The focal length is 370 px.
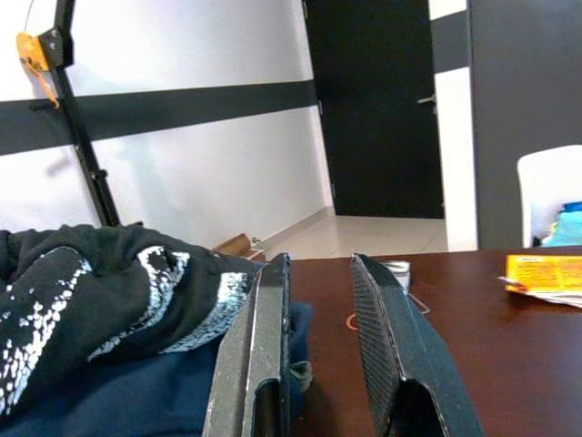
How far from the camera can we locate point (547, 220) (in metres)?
1.01

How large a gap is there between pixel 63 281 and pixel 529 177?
1145 millimetres

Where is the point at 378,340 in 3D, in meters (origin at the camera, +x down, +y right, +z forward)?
(0.027, 0.019, 0.080)

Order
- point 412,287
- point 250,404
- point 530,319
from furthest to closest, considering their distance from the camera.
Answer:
point 412,287 → point 530,319 → point 250,404

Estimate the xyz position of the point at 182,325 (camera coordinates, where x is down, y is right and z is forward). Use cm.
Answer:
(6.5, -6.4, 21.8)

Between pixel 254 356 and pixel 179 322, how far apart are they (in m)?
0.16

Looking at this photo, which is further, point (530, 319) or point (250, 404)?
point (530, 319)

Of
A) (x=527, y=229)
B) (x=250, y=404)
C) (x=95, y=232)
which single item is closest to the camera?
(x=250, y=404)

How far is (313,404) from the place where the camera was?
1.102 feet

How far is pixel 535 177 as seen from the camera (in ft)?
3.35

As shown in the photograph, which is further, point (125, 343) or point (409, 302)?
point (125, 343)

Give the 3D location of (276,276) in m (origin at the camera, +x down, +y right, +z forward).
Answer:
(0.015, -0.003, 0.093)

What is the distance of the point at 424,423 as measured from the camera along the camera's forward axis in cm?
6.5

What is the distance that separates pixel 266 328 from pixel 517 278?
0.52 meters

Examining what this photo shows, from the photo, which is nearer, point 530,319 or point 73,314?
point 73,314

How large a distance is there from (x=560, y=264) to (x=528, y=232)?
0.57m

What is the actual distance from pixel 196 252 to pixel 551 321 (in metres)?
0.39

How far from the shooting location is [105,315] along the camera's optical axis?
7.23 inches

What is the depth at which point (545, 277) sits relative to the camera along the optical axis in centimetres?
47.8

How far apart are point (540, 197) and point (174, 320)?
1.11 metres

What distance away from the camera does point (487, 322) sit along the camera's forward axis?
1.366ft

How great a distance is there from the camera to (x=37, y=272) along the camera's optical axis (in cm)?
18.0

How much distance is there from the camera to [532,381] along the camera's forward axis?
327 mm
